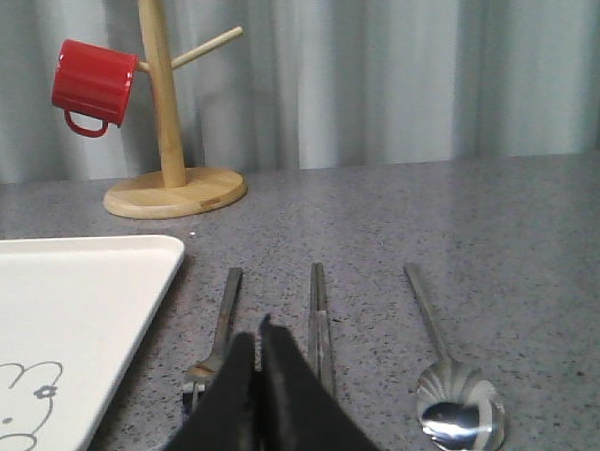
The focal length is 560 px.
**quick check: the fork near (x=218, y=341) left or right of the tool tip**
Left.

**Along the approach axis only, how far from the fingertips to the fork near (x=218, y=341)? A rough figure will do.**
0.18 metres.

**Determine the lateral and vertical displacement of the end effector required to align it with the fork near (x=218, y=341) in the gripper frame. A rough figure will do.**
Left by 0.02 metres; down by 0.11 metres.

